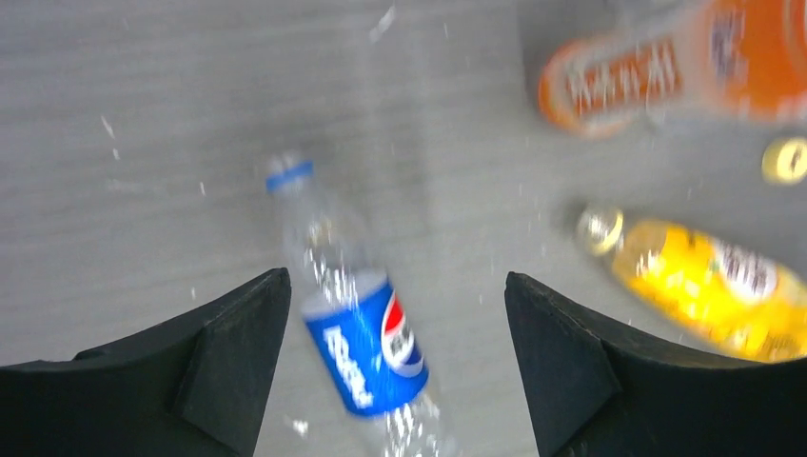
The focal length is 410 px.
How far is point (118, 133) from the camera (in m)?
0.258
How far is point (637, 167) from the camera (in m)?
0.304
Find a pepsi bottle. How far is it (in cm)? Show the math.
Position in the image: (343, 294)
Edges: (310, 333), (395, 293)
Span in the image = sqrt((395 - 310)^2 + (333 - 293)^2) = 94 px
Real span ≈ 5.7 cm
Depth = focal length * real span / span in the image = 410 * 5.7 / 94 = 24.9 cm
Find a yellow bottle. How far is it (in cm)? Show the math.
Position in the image: (727, 292)
Edges: (677, 322), (714, 238)
Span in the image = sqrt((714 - 677)^2 + (322 - 238)^2) = 92 px
Real span ≈ 6.2 cm
Depth = focal length * real span / span in the image = 410 * 6.2 / 92 = 27.6 cm
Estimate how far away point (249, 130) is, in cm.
26.7
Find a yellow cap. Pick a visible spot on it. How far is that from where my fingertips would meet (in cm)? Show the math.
Where the fingertips would meet: at (394, 280), depth ≈ 14.9 cm
Yellow cap: at (785, 152), depth ≈ 30.5 cm
Ahead = object depth - fingertip depth = 30.5 - 14.9 = 15.6 cm
Right of the fingertips ≈ 28.9 cm
Down from the fingertips ≈ -7.6 cm
Straight-line distance = sqrt(ahead^2 + right^2 + down^2) = sqrt(15.6^2 + 28.9^2 + (-7.6)^2) = 33.7 cm
